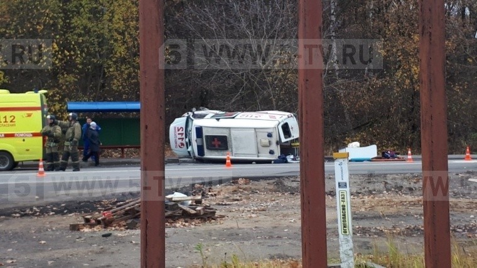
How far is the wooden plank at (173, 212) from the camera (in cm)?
1221.1
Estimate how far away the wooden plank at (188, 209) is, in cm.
1233.6
